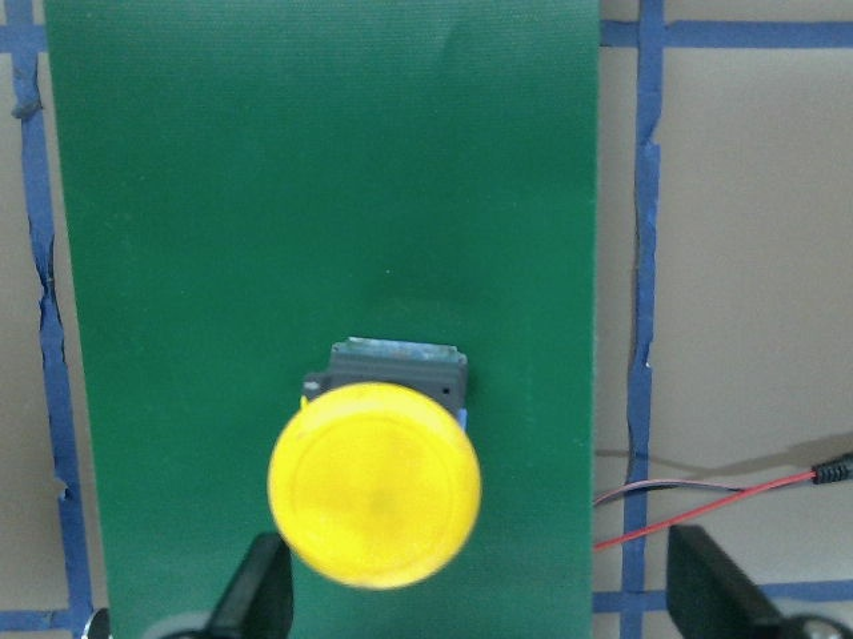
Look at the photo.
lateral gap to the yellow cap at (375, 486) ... 0.023 m to the left
